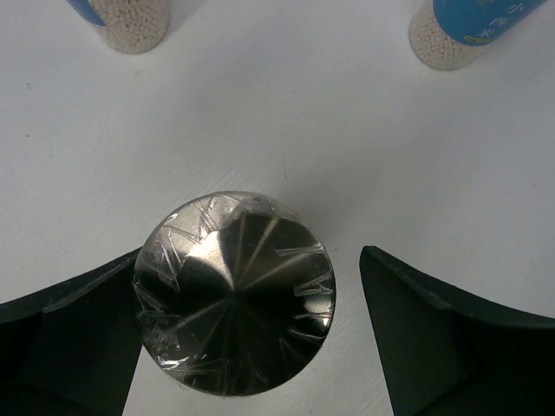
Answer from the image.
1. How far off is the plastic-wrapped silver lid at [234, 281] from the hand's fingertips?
43 millimetres
